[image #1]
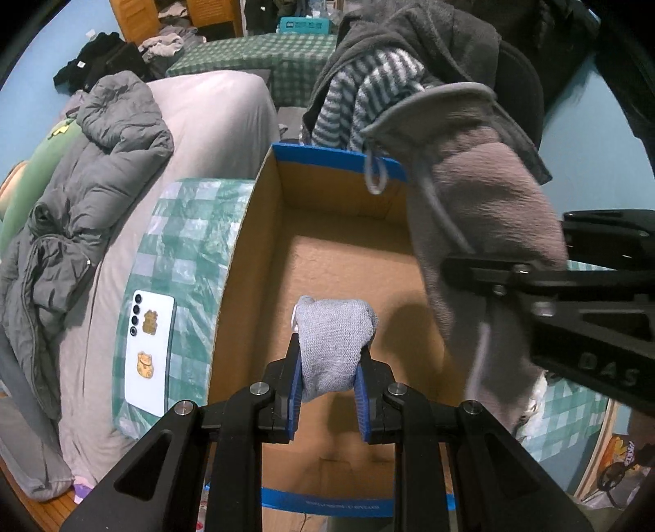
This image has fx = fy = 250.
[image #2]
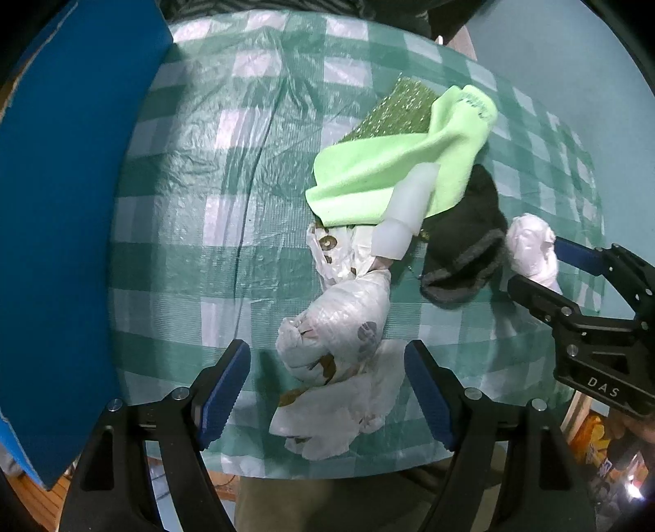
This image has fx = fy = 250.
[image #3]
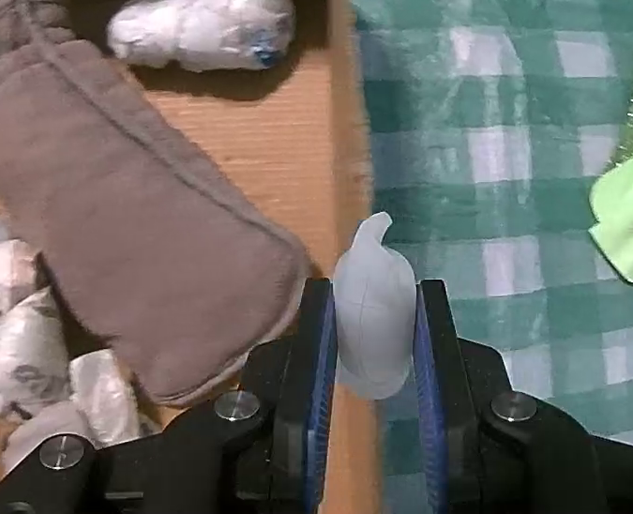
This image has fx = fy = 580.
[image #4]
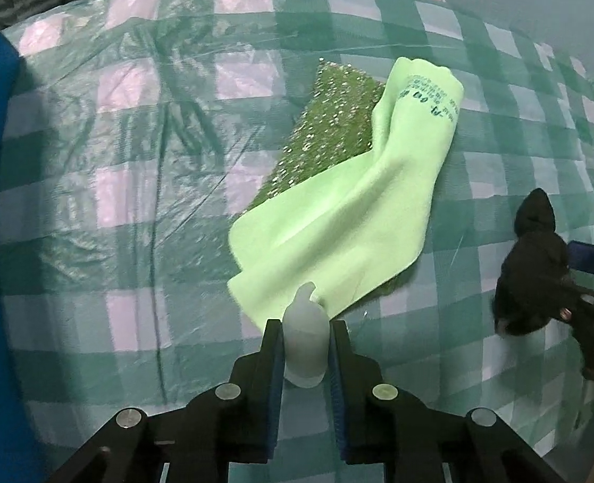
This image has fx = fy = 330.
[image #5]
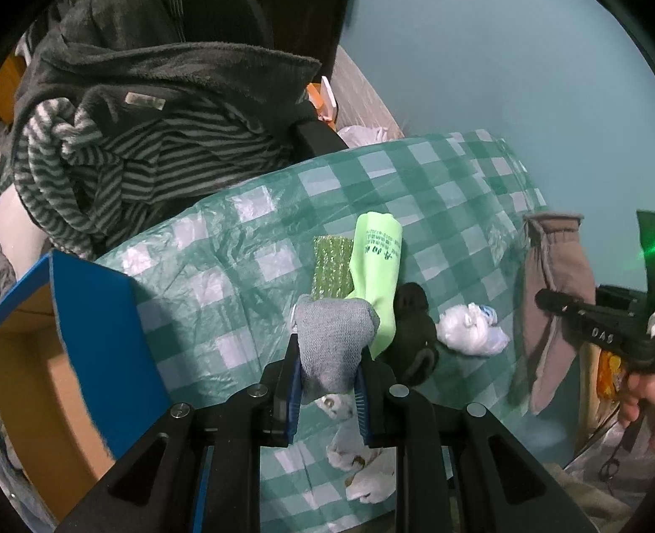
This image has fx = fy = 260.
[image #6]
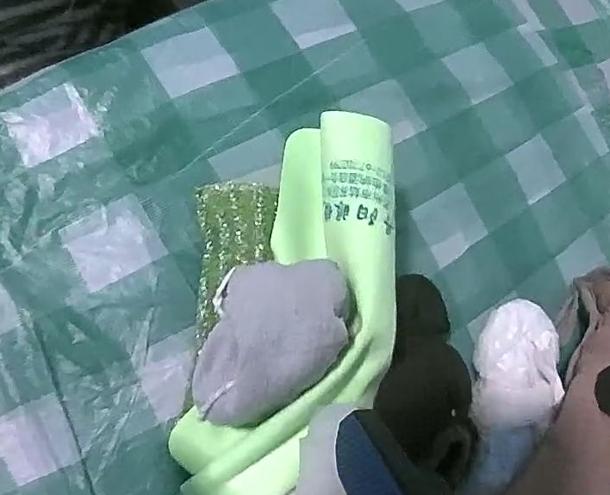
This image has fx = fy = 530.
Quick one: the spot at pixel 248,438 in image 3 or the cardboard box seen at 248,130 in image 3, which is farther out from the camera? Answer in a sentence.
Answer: The cardboard box seen at 248,130 in image 3 is further away.
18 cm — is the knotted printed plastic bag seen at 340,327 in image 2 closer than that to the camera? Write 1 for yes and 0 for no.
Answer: 1
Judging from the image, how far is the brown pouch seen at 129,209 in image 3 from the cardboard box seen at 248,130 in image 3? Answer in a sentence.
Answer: It comes to 7.8 cm.
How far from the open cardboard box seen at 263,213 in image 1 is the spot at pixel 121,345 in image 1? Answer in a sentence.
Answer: I'd say 26.5 cm.
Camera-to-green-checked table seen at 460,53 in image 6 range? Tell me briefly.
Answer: Close to 26.9 cm.
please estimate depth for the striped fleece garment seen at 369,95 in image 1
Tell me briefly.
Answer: Approximately 30.9 cm.
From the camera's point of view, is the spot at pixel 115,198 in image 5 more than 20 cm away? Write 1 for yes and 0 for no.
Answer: 1
